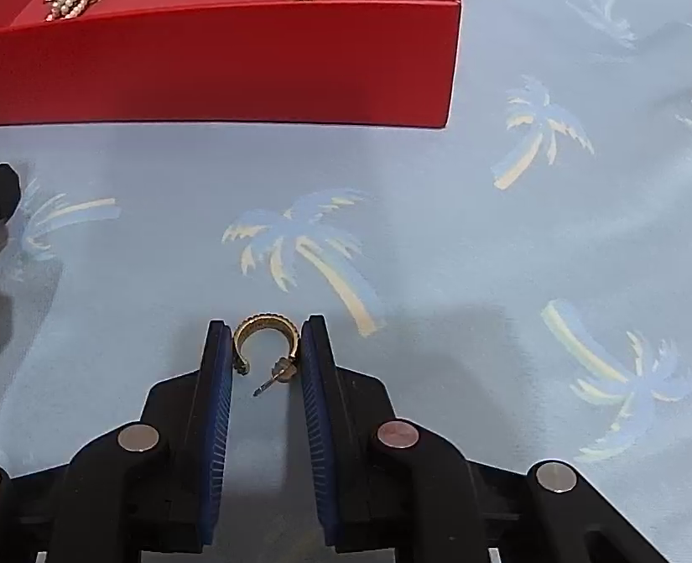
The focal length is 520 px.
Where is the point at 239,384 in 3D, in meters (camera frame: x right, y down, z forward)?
(-0.026, 0.026, 0.126)

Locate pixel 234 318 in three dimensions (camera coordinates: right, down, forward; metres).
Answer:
(-0.029, 0.010, 0.136)

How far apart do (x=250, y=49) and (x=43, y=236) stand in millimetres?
92

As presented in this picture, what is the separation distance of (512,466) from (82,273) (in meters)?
0.131

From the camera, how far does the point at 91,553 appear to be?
55 millimetres

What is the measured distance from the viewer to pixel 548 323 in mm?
133

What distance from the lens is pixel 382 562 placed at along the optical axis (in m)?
0.104

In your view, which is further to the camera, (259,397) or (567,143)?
(567,143)

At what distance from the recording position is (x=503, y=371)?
127mm

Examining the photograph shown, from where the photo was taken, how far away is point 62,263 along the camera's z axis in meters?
0.145

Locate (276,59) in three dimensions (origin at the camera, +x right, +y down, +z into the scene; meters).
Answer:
(-0.021, -0.069, 0.150)

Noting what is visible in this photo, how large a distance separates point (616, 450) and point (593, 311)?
39 mm

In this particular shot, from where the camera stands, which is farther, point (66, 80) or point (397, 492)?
point (66, 80)

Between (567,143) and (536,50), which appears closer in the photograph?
(567,143)

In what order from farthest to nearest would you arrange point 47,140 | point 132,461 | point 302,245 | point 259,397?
1. point 47,140
2. point 302,245
3. point 259,397
4. point 132,461

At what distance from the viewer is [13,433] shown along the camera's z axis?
11.6cm

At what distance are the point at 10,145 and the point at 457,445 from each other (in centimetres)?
19.6

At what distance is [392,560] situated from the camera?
10.4 cm

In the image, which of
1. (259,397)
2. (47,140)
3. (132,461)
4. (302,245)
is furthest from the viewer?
(47,140)

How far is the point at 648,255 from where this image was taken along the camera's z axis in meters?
0.142

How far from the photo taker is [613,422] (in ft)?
0.384

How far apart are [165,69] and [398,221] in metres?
0.091

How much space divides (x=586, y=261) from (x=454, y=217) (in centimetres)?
4.3
